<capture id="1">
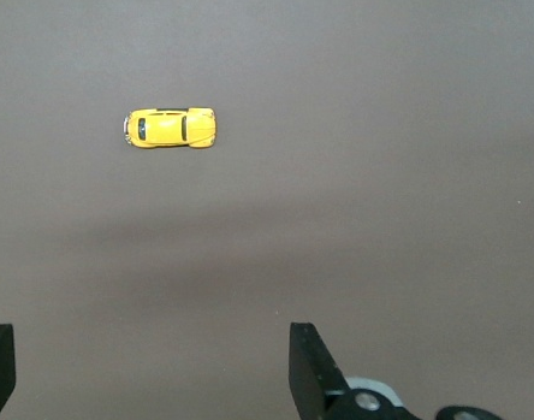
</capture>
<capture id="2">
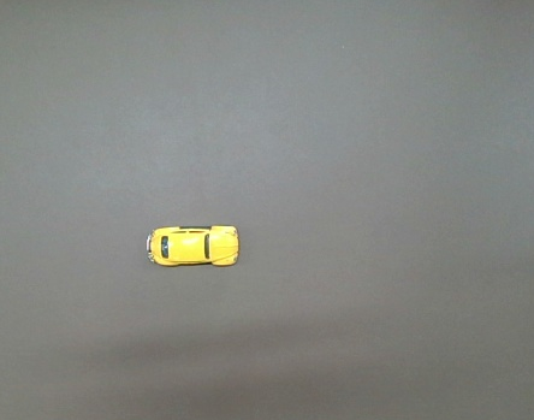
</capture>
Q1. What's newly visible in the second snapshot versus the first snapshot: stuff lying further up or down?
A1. up

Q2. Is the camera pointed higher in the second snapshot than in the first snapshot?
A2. yes

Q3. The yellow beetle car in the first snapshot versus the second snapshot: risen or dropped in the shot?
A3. risen

